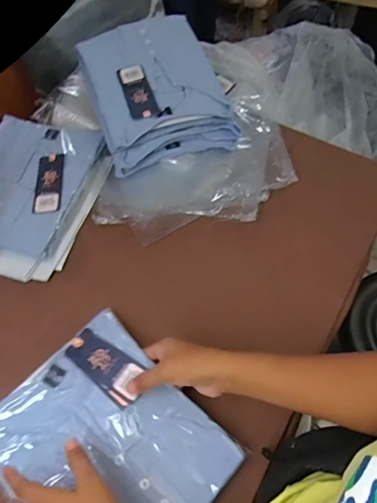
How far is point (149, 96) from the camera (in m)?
0.655
